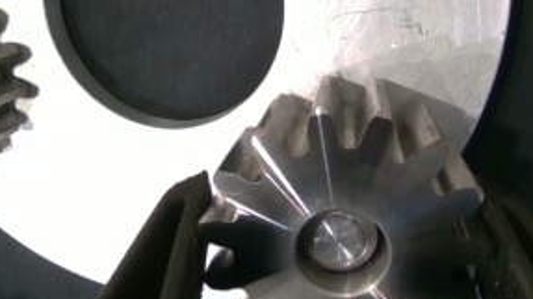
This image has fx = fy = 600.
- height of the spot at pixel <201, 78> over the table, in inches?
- 0.0 in
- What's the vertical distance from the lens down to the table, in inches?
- 5.3 in
